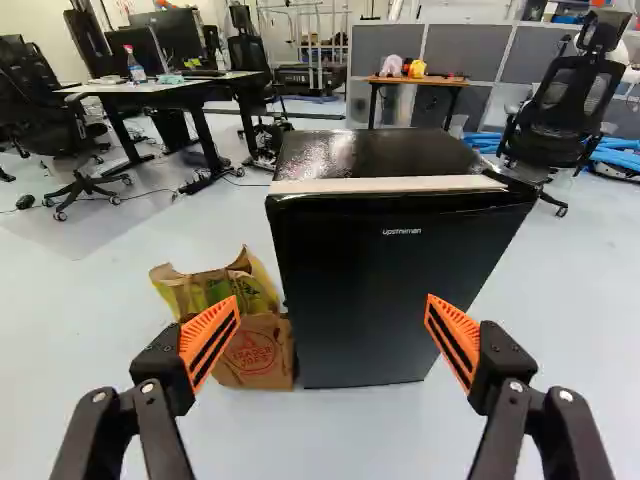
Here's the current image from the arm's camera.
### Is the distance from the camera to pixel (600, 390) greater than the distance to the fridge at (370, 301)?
yes

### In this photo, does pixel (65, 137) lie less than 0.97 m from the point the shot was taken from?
no

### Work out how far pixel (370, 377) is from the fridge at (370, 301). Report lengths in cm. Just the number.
43.2

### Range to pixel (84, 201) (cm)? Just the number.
193.9

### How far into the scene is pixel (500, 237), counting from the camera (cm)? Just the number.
44.3

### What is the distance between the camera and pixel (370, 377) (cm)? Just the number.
82.4

